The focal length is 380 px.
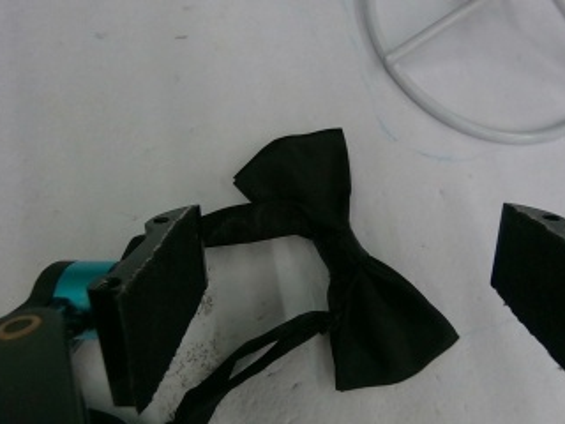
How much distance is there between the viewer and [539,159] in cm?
17.2

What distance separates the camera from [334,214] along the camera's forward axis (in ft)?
0.466

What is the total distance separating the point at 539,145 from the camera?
0.173 m

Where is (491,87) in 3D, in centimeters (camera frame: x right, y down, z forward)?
(10.1, -6.0, 17.7)

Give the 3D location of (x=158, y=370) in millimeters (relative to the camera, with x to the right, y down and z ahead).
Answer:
(-24, 31, 77)

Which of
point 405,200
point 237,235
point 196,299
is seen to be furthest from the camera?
point 405,200

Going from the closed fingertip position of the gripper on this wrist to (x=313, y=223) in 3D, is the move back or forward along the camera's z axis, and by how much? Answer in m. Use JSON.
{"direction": "forward", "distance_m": 0.029}

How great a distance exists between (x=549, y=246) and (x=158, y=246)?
8.3cm

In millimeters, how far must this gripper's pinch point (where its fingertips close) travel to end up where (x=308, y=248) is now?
44

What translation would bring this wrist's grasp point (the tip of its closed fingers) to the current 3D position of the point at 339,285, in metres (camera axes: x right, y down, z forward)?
(0.005, 0.019, 0.032)

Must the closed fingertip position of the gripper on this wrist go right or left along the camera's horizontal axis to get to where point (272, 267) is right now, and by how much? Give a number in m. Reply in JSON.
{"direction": "left", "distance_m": 0.020}

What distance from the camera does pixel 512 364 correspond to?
0.499 ft

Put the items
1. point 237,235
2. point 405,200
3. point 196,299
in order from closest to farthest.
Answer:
point 196,299
point 237,235
point 405,200

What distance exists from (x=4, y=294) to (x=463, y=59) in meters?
0.218

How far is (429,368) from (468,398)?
0.065 feet

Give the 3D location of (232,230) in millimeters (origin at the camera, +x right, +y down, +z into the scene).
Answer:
(-18, 7, 138)

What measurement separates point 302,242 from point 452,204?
0.069 m

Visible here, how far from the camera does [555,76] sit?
182 millimetres

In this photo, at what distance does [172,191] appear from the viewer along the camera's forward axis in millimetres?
156

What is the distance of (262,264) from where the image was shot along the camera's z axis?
0.152 meters

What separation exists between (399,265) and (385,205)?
2.6cm

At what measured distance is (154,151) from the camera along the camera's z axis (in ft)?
0.523

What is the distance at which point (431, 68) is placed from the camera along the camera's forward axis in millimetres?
177

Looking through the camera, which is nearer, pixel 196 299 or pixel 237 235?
pixel 196 299

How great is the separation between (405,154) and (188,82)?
0.326 ft

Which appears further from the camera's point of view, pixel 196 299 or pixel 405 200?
pixel 405 200

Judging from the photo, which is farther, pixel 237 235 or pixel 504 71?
pixel 504 71
